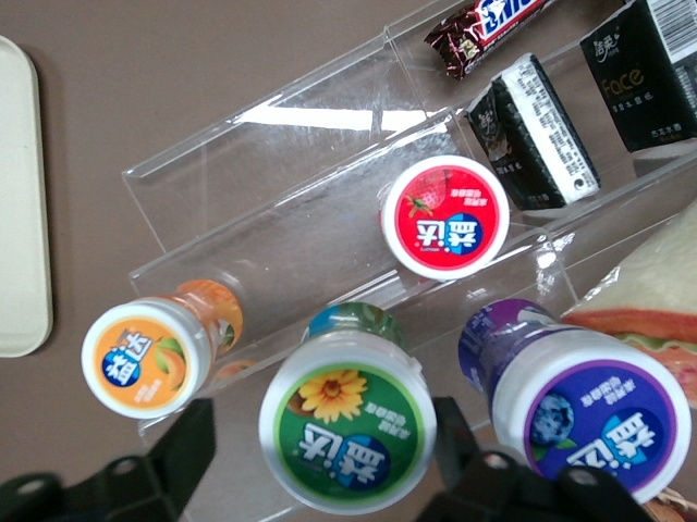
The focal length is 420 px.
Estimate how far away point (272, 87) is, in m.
0.338
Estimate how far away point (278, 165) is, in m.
0.344
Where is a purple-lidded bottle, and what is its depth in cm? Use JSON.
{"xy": [588, 404], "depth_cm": 12.3}
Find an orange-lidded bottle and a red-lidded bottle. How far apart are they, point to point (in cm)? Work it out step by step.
Orange-lidded bottle: pixel (147, 357), depth ~ 18.8 cm
Red-lidded bottle: pixel (445, 215), depth ~ 18.0 cm
Difference in the image plane ~ 14.7 cm
Depth difference = 18.8 - 18.0 = 0.8 cm
Straight-line distance = sqrt(difference in the image plane**2 + depth difference**2) = sqrt(14.7**2 + 0.8**2) = 14.7 cm
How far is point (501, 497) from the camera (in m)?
0.086
